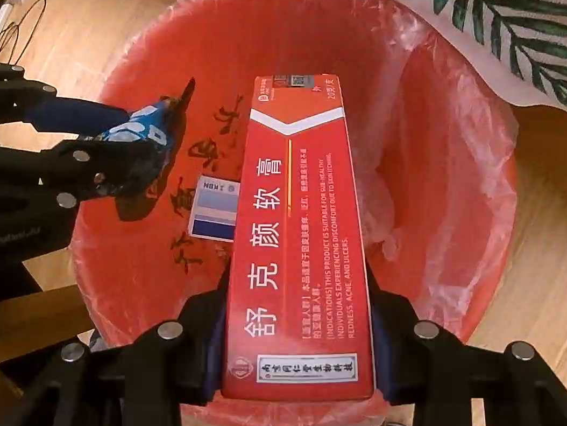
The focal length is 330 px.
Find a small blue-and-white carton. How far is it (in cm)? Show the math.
Location: (214, 215)
Edge pixels: (209, 239), (220, 179)
Size in pixels = √((220 - 209)² + (239 - 179)²) = 61 px
Real size ≈ 6.7 cm
Distance = focal length × real size / size in pixels = 330 × 6.7 / 61 = 36.2 cm
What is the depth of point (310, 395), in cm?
7.4
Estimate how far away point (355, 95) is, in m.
0.299
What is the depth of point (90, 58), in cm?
59.5
